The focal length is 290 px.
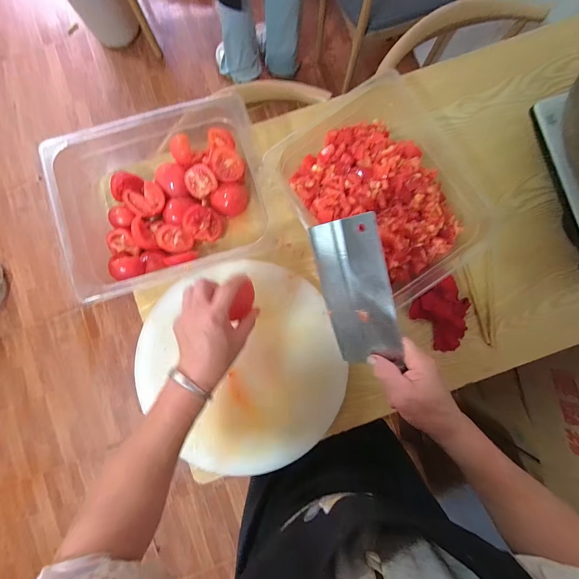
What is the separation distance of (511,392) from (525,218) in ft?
2.303

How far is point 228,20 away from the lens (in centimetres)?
101.1

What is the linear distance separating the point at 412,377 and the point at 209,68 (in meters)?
1.576

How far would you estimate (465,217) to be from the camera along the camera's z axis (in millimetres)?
499

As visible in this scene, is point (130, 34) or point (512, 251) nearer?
point (512, 251)

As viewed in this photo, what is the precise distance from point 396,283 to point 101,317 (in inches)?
48.73

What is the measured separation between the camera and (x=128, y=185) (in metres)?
0.509

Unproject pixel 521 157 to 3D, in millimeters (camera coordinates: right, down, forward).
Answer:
(427, -243, 533)

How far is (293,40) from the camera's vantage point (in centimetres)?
112.7

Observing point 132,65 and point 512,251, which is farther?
point 132,65

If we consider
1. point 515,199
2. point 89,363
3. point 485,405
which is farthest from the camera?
point 89,363

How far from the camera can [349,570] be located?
0.217m

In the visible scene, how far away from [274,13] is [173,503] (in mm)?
1928

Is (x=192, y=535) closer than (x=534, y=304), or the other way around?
(x=534, y=304)

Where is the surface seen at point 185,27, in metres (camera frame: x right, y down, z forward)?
(-0.485, -1.216, 1.346)

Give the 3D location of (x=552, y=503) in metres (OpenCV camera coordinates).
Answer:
(0.267, 0.217, 0.294)

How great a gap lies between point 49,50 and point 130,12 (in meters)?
0.472

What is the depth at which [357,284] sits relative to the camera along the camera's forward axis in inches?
14.02

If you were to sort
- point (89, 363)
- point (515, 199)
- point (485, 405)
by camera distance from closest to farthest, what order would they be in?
1. point (515, 199)
2. point (485, 405)
3. point (89, 363)

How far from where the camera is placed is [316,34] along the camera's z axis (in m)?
1.223

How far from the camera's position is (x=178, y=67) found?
1.319 m

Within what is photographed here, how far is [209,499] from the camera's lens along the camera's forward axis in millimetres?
1200

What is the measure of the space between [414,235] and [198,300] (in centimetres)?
34.4
